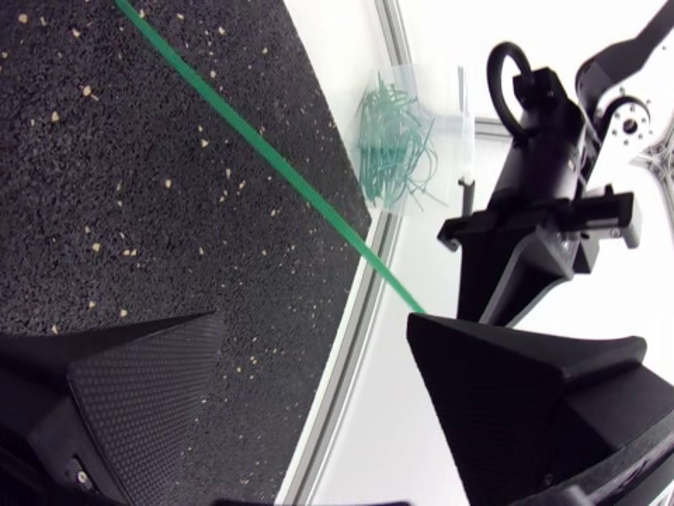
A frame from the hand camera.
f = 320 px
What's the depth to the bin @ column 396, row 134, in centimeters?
Roughly 39.9 centimeters.
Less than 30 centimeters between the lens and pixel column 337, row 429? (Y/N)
N.
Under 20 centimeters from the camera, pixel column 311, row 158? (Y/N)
N.
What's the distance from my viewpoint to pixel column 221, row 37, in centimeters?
Roughly 17.6 centimeters.
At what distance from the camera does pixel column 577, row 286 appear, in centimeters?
Roughly 49.2 centimeters.
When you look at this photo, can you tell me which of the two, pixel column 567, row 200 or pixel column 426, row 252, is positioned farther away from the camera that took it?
Pixel column 426, row 252.
